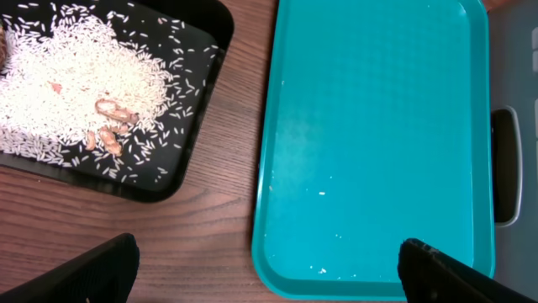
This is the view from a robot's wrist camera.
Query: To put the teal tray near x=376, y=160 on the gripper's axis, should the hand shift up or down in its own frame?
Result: Down
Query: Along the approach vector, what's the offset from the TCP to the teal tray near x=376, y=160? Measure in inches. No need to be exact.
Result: 8 in
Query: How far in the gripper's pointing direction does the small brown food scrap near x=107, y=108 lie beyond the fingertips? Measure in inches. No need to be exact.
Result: 6 in
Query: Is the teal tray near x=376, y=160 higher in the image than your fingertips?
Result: Yes
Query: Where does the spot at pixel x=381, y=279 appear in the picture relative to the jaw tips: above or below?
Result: Below
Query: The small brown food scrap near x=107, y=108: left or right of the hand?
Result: Left
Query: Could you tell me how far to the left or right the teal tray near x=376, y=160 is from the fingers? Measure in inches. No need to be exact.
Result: Right 5 in
